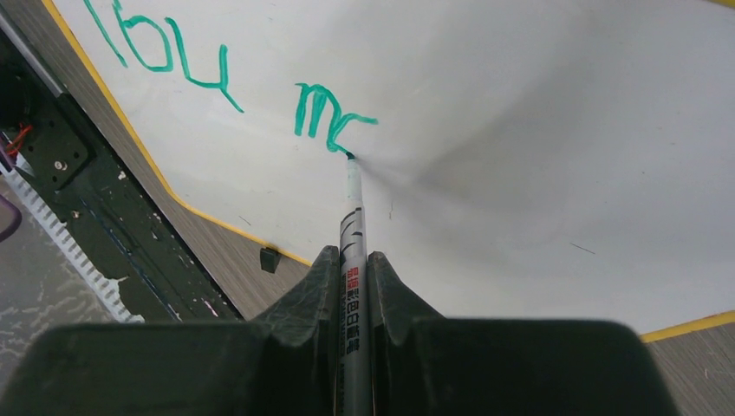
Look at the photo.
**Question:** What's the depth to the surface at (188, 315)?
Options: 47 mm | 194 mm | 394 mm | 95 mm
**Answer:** 394 mm

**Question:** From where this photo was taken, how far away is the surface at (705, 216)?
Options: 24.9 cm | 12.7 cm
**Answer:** 12.7 cm

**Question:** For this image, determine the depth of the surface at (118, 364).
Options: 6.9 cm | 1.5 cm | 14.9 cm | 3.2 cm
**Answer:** 3.2 cm

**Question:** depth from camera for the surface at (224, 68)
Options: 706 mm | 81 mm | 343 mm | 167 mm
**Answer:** 167 mm

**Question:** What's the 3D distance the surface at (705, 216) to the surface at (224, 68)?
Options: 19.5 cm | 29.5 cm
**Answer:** 19.5 cm

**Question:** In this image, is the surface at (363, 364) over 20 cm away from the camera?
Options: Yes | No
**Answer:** No

